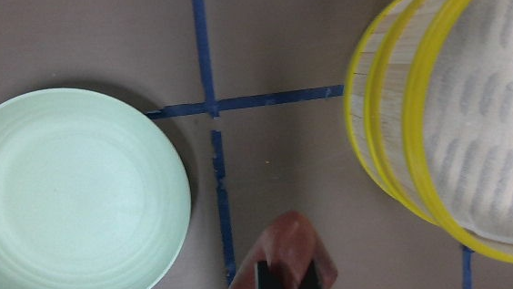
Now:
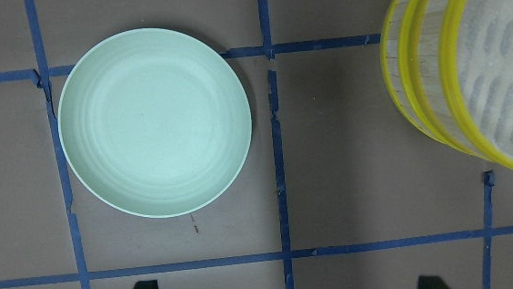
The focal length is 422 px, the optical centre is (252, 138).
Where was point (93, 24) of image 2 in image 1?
out of view
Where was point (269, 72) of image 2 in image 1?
[213, 133]
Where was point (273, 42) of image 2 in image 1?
[217, 97]
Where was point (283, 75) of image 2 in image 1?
[230, 135]
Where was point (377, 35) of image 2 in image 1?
[341, 86]
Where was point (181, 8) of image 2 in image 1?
[101, 59]
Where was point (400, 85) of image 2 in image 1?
[366, 149]
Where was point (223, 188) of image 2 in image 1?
[159, 276]
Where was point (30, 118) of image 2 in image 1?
out of view
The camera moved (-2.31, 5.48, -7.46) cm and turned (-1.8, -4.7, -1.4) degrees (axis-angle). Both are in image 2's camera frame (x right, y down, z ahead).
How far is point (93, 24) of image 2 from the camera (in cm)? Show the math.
Same point in image 1: out of view, so can't triangulate
Estimated depth ≈ 44.5 cm
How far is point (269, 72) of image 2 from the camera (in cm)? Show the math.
Same point in image 1: (213, 133)
Lens distortion: small
Corrected for the turn = (213, 133) rotated by (1.8, 4.7, 1.4) degrees = (248, 119)
Disparity in y = 119 − 72 = 47 px
Pixels from centre = 119 − 138 = -19 px
Depth = (focal length × move down − pixels from centre × move ahead) ÷ disparity = (422 × 5.48 − (-19) × (-7.46)) ÷ 47 = (2312.56 − 141.74) ÷ 47 = 2170.82 ÷ 47 = 46.2 cm
